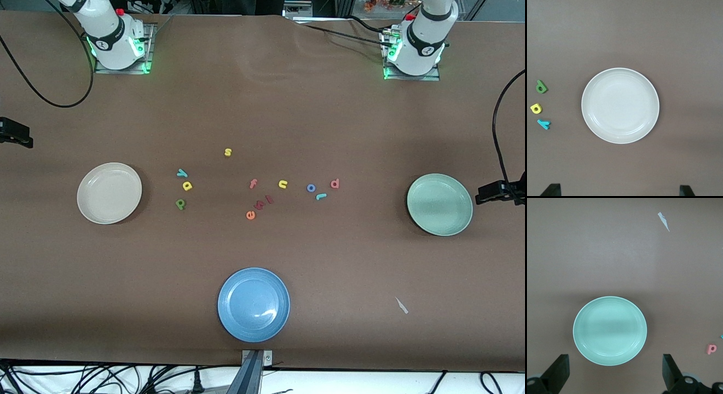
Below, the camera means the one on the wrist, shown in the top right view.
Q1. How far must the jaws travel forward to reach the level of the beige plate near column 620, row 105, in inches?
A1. 14.8 in

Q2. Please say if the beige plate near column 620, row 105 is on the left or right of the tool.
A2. left

